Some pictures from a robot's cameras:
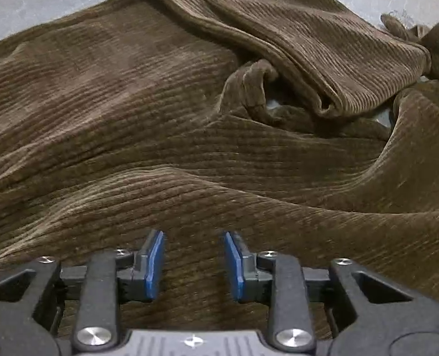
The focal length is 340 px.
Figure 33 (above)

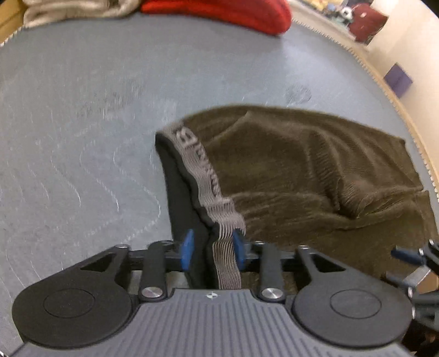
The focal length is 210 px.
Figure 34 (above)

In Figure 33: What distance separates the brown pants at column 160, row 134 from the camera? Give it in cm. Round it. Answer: 28 cm
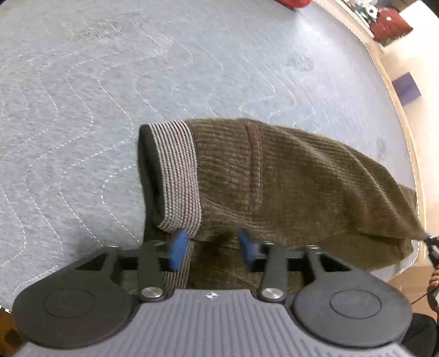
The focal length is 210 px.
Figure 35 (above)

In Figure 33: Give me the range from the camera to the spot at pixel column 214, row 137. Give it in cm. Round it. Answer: 28 cm
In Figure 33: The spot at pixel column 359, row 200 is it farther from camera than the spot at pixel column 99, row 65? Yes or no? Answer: no
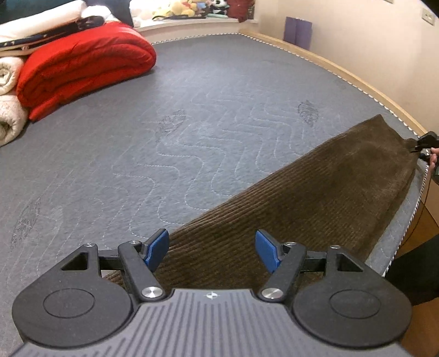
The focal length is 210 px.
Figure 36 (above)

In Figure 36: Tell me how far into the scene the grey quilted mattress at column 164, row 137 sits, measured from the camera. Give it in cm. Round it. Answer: 48 cm
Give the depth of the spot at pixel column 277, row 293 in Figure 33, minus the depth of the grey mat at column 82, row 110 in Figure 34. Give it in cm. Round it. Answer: -20 cm
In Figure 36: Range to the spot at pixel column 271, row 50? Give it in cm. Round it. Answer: 105 cm
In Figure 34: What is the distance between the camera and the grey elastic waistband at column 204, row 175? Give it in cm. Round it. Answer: 26 cm
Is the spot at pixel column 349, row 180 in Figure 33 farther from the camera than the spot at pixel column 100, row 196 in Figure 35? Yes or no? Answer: yes
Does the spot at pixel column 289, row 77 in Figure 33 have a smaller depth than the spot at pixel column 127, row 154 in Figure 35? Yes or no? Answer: no
